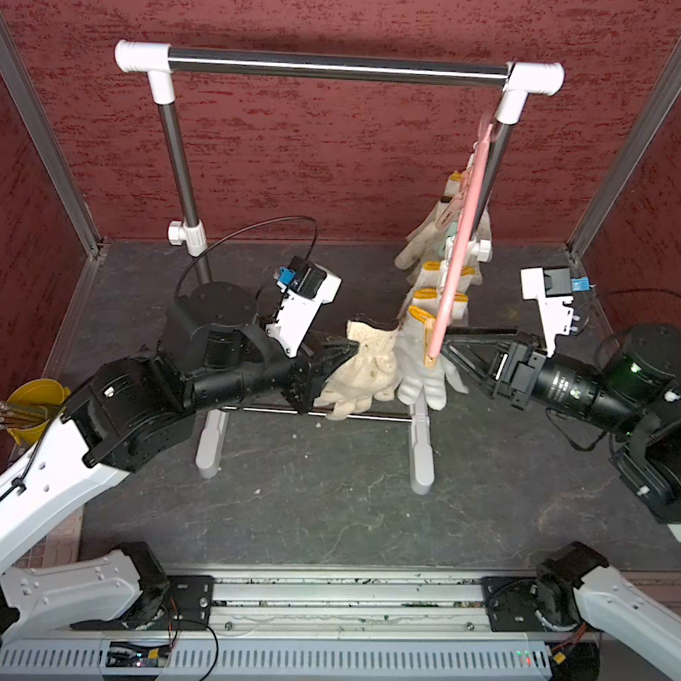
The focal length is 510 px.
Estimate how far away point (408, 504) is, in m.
0.853
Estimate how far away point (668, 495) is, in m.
0.436
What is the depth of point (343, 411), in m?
0.674
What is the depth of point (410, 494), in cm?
85.9
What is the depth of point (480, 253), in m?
0.667
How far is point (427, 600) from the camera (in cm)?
77.3
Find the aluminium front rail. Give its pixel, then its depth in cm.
(321, 604), 76.6 cm
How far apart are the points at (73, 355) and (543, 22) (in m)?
1.074
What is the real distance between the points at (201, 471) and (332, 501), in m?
0.229
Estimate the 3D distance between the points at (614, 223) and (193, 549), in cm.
108.0
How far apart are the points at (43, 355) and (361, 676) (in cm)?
82.7
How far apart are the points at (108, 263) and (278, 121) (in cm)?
53.5
